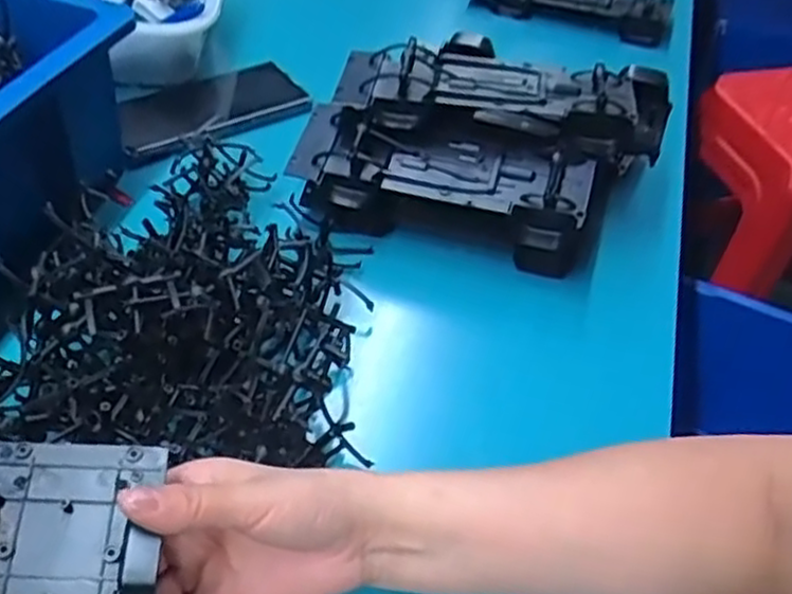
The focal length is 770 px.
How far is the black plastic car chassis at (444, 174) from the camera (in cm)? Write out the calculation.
Opposite edges: (290, 159), (587, 224)
True span ≈ 20.4 cm
Apparent span = √((587 - 290)² + (224 - 159)²) = 304 px
Depth = focal length × true span / apparent span = 770 × 20.4 / 304 = 51.7 cm
